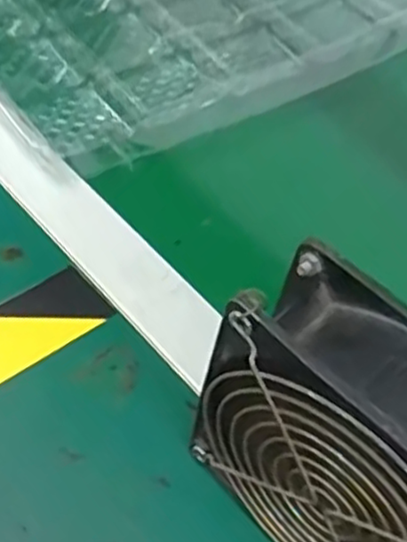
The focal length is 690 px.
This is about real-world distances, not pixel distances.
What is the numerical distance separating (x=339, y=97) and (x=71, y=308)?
364mm

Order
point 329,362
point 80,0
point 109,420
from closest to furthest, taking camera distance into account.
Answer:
point 329,362 < point 109,420 < point 80,0

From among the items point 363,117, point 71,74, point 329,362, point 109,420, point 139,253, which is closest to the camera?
point 329,362

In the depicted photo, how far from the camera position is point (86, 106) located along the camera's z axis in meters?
0.45

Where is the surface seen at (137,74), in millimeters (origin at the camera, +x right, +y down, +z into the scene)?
(-46, -128, 484)

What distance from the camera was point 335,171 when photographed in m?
0.67

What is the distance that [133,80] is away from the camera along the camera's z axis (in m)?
0.48

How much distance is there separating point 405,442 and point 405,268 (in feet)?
1.77

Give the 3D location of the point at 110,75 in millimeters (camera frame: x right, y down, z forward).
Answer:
(-63, -127, 478)

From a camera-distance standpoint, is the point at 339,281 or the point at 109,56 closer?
the point at 339,281

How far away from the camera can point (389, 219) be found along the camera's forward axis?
2.273 feet

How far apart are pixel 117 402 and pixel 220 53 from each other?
29.2cm

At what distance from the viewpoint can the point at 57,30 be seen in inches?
19.76

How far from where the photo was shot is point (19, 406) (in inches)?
12.13

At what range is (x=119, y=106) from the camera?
18.03 inches

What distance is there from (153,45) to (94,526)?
13.69 inches

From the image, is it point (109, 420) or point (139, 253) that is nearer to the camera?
point (109, 420)

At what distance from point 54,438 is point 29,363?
0.04 m

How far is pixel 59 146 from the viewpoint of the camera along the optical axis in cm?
41.6

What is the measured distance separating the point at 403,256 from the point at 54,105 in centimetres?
39.7

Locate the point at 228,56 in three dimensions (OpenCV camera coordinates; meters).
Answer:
(0.015, -0.145, 0.515)

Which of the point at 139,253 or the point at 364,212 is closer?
the point at 139,253

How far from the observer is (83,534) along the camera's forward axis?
0.27 metres
